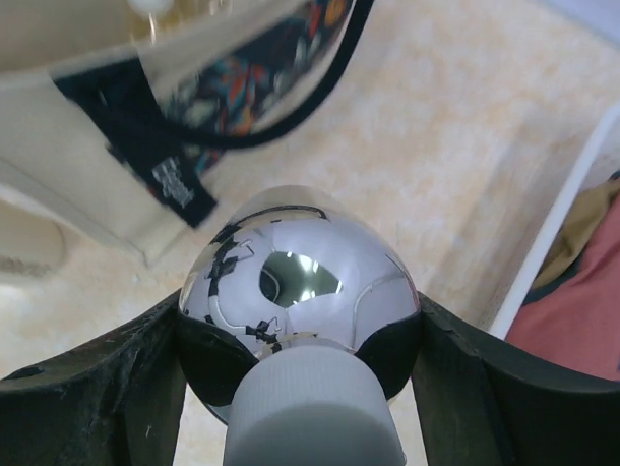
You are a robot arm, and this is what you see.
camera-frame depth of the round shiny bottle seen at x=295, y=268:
0.107 metres.
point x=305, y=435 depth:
0.072 metres.
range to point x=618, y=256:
0.331 metres.
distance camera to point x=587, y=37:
0.519 metres.
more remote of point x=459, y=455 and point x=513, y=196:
Point x=513, y=196.
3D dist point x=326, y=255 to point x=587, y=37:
0.607 metres.
